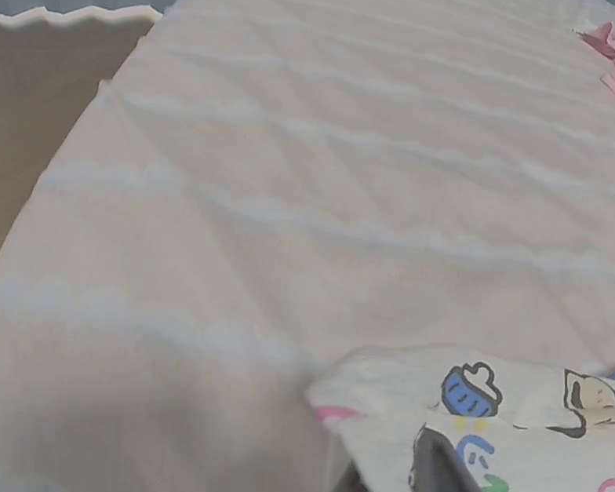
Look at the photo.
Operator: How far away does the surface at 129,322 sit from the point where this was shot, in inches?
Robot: approximately 6.6 in
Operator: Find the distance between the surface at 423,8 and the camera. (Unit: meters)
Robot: approximately 0.443 m
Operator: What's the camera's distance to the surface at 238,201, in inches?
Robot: approximately 8.4 in
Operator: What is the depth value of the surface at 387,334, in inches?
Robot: approximately 6.9 in
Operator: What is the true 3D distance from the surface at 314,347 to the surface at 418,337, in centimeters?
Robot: approximately 4.6 cm
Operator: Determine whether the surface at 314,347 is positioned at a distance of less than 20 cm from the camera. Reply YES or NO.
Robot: YES
